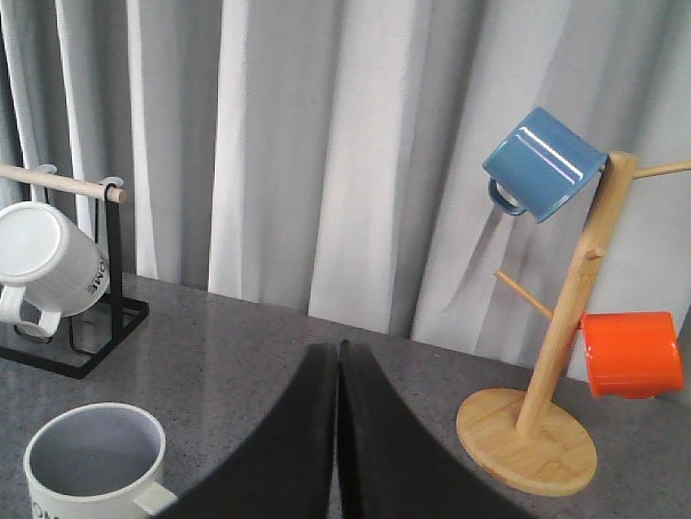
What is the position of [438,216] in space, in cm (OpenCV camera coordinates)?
(10.4, -4.8, 63.6)

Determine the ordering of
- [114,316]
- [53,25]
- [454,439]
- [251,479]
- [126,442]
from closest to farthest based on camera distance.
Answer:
[251,479]
[126,442]
[454,439]
[114,316]
[53,25]

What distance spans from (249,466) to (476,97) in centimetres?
54.5

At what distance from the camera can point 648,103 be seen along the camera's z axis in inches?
21.71

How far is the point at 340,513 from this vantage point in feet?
1.499

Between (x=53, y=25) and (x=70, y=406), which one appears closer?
(x=70, y=406)

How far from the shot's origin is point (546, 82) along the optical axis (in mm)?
533

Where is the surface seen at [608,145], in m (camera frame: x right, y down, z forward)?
(0.268, -0.116, 0.582)

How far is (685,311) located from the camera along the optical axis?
590 mm

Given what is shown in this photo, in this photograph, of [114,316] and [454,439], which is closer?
[454,439]

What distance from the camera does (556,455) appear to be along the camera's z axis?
0.532 m

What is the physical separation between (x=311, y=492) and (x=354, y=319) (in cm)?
64.2

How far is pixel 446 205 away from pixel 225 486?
0.576 meters

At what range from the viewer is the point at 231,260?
70.6 cm

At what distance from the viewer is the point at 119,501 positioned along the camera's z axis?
13.12 inches

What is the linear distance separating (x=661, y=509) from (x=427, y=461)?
0.545 metres

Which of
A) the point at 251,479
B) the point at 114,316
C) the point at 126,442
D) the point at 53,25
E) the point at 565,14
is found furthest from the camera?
the point at 53,25

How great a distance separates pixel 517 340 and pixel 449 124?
0.266 metres

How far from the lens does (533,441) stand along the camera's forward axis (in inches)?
21.44

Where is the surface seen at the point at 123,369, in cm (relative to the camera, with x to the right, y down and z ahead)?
(-22.7, 11.3, 57.7)

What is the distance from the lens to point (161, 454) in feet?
1.184

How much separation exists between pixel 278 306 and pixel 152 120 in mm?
272

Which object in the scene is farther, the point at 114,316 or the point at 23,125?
the point at 23,125
